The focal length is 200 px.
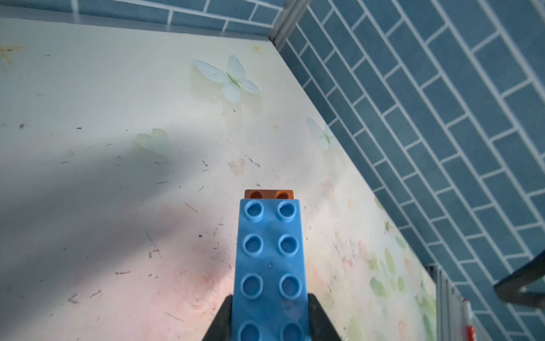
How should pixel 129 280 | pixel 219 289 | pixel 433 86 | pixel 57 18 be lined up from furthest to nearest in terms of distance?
pixel 433 86, pixel 57 18, pixel 219 289, pixel 129 280

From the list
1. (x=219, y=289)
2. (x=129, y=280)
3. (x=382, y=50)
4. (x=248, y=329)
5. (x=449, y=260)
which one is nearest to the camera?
(x=248, y=329)

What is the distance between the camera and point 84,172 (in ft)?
0.560

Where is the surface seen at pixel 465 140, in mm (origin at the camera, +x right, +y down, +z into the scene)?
(394, -56, 416)

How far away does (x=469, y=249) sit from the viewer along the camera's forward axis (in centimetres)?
47.4

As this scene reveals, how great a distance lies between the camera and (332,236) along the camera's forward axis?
322mm

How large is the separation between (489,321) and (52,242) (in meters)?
0.859

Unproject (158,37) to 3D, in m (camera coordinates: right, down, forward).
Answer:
(-0.160, -0.173, 0.289)

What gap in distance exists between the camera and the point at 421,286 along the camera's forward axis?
43.6 cm

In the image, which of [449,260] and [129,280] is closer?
[129,280]

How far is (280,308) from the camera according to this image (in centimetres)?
7.6

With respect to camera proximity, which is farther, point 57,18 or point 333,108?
point 333,108

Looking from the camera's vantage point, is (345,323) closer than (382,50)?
Yes

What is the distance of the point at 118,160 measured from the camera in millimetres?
190

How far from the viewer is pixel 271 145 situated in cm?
32.8

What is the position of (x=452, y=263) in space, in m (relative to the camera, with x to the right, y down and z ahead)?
(0.468, 0.227, 0.506)

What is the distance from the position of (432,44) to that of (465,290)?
56.3cm

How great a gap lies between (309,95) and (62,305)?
0.571 meters

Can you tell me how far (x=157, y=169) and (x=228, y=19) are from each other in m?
0.343

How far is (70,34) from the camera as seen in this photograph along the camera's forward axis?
0.219 metres

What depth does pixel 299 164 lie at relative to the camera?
35.3 cm

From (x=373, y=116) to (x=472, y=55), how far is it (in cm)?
18.0

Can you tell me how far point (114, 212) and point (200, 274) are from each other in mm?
92
